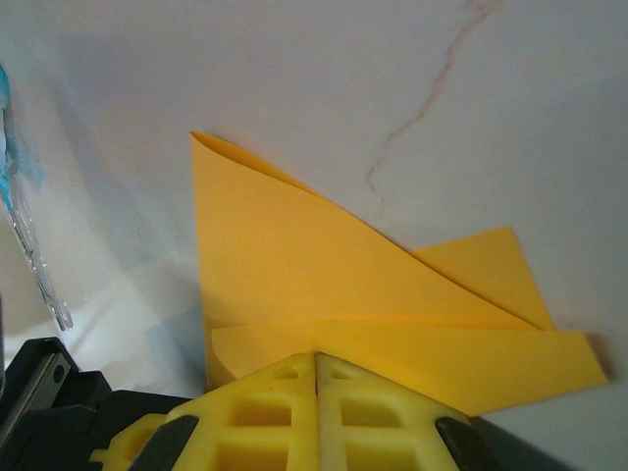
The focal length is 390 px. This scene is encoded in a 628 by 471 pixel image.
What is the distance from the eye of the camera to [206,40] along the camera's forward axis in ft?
0.267

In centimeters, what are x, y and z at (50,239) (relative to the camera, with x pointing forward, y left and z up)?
(34.1, 23.3, -0.4)

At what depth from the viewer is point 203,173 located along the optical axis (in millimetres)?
96

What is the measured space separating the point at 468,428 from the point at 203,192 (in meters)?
0.078

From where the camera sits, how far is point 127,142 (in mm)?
132

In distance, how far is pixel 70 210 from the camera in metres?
0.238

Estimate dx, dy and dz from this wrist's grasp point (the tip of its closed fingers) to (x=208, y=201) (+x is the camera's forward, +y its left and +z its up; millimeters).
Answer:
(6, 28, 42)

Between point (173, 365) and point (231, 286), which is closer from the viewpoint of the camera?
point (231, 286)

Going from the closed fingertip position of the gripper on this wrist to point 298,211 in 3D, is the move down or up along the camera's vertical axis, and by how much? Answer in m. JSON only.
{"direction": "up", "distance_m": 0.038}

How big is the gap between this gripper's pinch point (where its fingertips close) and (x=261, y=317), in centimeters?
2.1

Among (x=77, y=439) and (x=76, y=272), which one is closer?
(x=77, y=439)

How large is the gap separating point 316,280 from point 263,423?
0.097 ft

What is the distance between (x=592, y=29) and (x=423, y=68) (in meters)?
0.018

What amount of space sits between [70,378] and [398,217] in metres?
0.148

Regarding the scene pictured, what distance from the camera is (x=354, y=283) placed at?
7.4cm

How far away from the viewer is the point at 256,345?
110 millimetres

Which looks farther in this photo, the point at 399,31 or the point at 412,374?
the point at 412,374

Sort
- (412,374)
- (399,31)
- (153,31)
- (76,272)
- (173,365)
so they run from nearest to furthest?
(399,31), (412,374), (153,31), (173,365), (76,272)

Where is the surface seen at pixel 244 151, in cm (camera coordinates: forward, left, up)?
(8.4, 1.5, 1.8)

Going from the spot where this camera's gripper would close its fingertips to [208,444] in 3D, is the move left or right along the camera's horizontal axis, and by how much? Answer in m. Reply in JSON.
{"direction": "left", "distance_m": 0.017}

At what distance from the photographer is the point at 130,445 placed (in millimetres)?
111

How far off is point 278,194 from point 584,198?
0.053 meters

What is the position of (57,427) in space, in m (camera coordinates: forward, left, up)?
(0.111, 0.074, -0.056)

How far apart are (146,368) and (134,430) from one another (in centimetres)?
14.0

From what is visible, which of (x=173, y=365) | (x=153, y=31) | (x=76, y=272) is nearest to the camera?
(x=153, y=31)

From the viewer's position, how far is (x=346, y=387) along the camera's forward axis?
0.242 feet

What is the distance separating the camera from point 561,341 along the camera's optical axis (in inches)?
1.99
